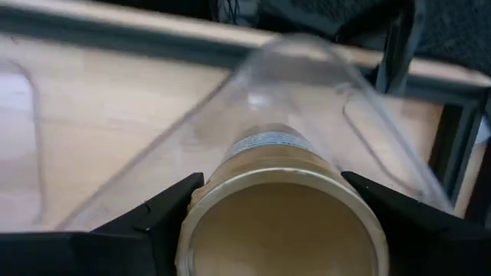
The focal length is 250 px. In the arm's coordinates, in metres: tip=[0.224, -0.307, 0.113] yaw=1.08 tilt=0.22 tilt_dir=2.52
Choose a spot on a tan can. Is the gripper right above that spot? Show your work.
Tan can: at (283, 201)
Going straight down, the gripper lands at: (270, 181)
Offset right in the picture ≈ -0.001 m
Offset up in the picture ≈ 0.006 m (measured in the arm's xy plane; from this camera angle, the point appears below the landing spot)
Picture right, in the arm's axes = (cos(yaw), sin(yaw)) = (cos(1.08), sin(1.08)) = (0.471, 0.882)
Picture up, in the arm's axes = (-sin(yaw), cos(yaw)) = (-0.882, 0.471)
Move = offset right × picture right + offset up × picture up = -0.001 × (0.471, 0.882) + 0.006 × (-0.882, 0.471) = (-0.006, 0.002) m
Goal = tip + move = (0.224, -0.307) + (-0.006, 0.002) = (0.218, -0.305) m
Distance to move = √((-0.006)² + 0.002²) = 0.006 m
Lined up (within 0.02 m)? 0.006 < 0.02, so yes
